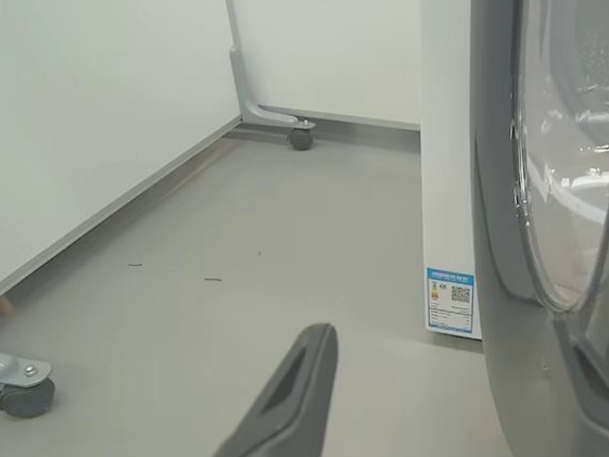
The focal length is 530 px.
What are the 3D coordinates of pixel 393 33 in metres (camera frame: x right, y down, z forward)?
(0.185, -0.398, 1.114)

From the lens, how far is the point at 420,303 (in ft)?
2.504

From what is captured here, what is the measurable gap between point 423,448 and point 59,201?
72.1 cm

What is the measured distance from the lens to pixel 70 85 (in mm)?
975

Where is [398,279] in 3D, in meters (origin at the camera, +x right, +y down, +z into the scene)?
(0.146, 0.078, 0.812)

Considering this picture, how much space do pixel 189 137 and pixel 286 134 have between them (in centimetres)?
22.5

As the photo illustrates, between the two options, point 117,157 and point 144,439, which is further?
point 117,157

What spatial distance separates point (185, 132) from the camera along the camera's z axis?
120.7cm

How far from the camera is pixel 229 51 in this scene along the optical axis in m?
1.284

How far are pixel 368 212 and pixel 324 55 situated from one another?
41.4 cm

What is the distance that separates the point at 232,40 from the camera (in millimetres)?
1291

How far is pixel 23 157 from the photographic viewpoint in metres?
0.911

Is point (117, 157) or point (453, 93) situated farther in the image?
point (117, 157)

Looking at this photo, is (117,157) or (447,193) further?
(117,157)

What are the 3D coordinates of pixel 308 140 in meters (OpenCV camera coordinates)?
(0.017, -0.197, 1.260)

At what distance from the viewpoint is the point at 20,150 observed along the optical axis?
90.9 cm

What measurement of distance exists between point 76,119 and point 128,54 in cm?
16.2

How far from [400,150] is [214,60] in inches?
17.22

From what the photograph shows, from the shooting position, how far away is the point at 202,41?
120.7 centimetres

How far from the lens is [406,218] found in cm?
96.3

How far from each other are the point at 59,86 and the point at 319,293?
1.753ft
